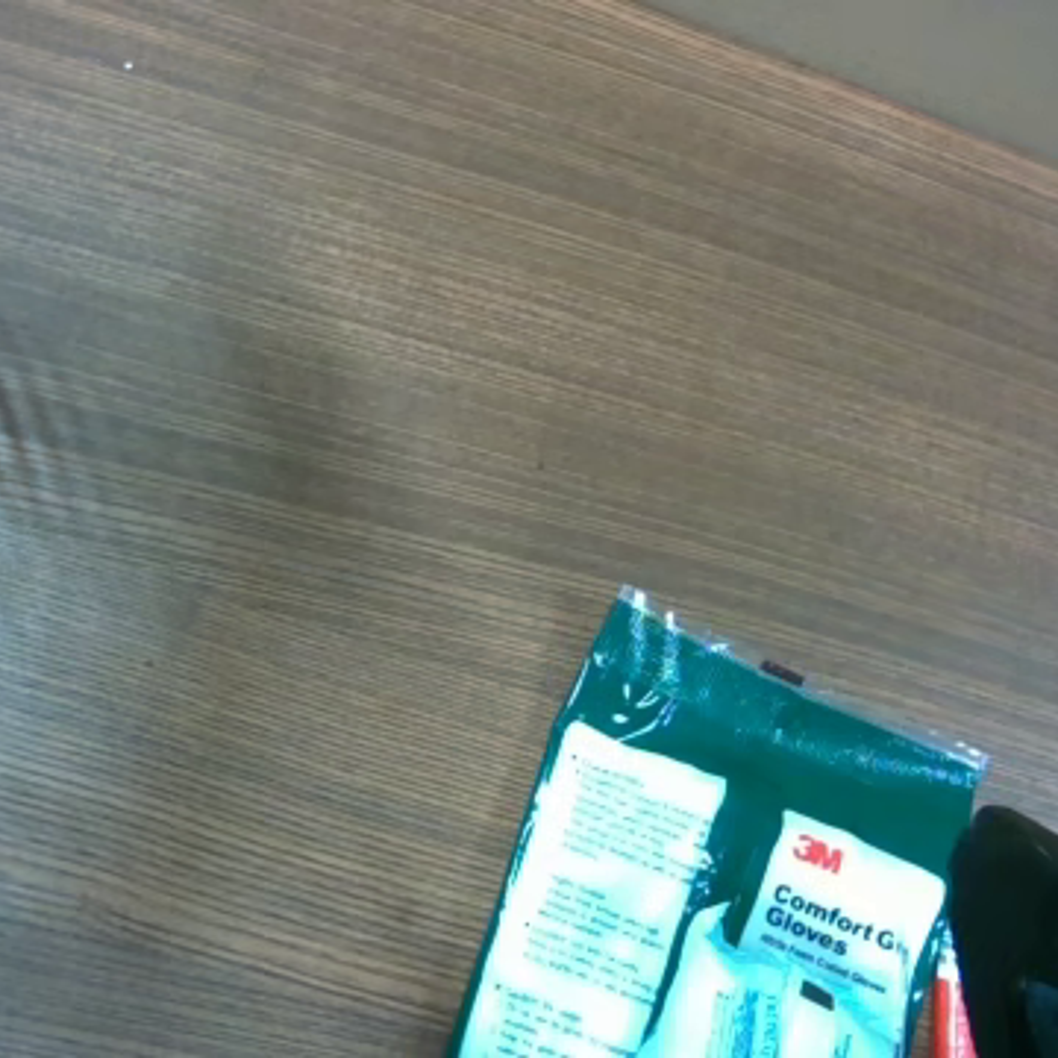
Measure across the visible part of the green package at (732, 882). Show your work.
True span: about 13.4 cm
Endpoints: (527, 816), (935, 949)
Span in pixels = sqrt((935 - 527)^2 + (949 - 816)^2) = 429 px
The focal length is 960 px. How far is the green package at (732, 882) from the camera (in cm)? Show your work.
Distance = focal length * true span / span in pixels = 960 * 13.4 / 429 = 30.0 cm
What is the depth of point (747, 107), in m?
0.390
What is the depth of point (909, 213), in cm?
38.9
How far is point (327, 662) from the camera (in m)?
0.298
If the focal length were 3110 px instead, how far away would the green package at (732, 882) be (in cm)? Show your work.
Distance = focal length * true span / span in pixels = 3110 * 13.4 / 429 = 97.1 cm
